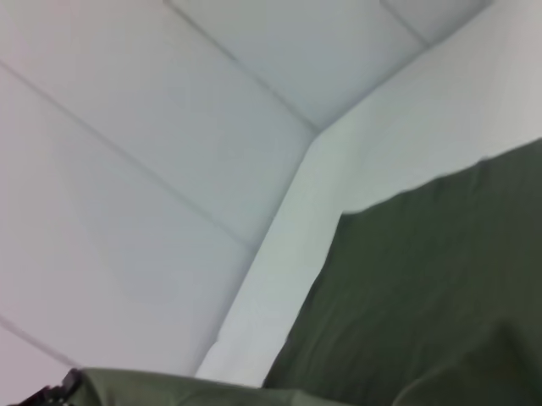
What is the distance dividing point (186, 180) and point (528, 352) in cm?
84.4

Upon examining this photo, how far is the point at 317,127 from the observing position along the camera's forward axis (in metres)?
1.353

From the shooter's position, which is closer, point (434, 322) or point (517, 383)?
point (517, 383)

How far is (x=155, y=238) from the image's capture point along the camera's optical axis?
1039 millimetres

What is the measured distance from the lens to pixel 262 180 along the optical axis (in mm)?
1221

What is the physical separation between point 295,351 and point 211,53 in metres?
0.832

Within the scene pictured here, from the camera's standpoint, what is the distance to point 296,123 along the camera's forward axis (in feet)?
4.371

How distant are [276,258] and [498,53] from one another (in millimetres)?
521

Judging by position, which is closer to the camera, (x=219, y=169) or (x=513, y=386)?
(x=513, y=386)

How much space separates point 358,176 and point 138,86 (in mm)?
542

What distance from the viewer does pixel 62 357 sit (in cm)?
88.6

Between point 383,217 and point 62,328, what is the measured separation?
1.923ft

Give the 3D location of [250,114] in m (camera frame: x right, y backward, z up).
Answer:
(-0.063, -1.264, 0.221)

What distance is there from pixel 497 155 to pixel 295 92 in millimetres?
764

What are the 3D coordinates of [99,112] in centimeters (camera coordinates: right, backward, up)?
(-36.3, -106.3, 18.8)

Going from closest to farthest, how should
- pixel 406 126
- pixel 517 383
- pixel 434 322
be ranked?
pixel 517 383, pixel 434 322, pixel 406 126

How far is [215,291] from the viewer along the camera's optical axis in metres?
1.068

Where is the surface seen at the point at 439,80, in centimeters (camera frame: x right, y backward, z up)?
(27.4, -86.5, 20.7)

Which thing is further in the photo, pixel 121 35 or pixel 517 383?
pixel 121 35

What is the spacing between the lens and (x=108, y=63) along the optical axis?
1110 mm

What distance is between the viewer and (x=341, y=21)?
1062mm

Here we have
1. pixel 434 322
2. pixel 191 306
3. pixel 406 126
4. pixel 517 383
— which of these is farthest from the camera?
pixel 191 306

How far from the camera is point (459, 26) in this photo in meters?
0.957
